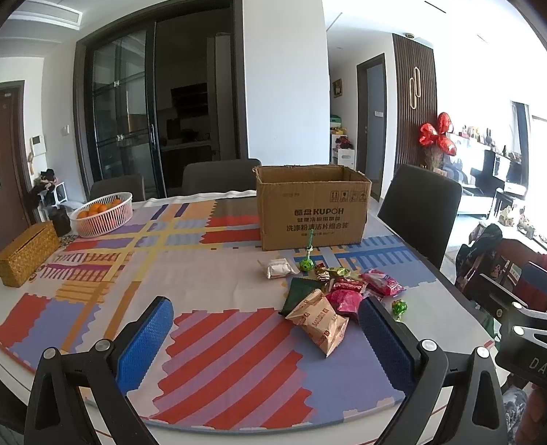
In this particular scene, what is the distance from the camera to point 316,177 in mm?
554

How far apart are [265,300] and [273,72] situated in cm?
151.7

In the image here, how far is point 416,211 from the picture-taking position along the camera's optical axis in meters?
0.79

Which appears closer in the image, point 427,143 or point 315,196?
point 315,196

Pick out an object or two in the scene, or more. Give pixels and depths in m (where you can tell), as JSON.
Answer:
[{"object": "white packet", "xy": [277, 268], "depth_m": 0.381}, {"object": "green lollipop", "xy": [307, 262], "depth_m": 0.398}, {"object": "open-topped cardboard box", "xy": [312, 209], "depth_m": 0.437}, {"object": "tan packet", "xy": [319, 320], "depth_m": 0.252}, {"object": "woven tissue box", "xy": [26, 253]}]

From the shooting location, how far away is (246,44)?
1193mm

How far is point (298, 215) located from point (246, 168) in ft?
2.00

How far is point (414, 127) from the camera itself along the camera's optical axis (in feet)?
7.13

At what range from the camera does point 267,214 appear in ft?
1.42

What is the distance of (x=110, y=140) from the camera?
4.878 feet

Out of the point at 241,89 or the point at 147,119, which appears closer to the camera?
the point at 241,89

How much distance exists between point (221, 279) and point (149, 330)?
32.3cm

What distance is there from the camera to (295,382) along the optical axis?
0.689ft

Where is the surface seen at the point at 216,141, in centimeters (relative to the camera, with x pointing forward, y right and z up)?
(172.4, -46.6, 67.4)

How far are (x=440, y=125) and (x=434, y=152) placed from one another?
0.40 m

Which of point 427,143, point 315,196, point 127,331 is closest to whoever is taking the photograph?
point 127,331

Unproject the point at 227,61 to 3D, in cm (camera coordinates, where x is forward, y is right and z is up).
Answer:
(134.9, -33.3, 121.9)

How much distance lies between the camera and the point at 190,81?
8.423 ft
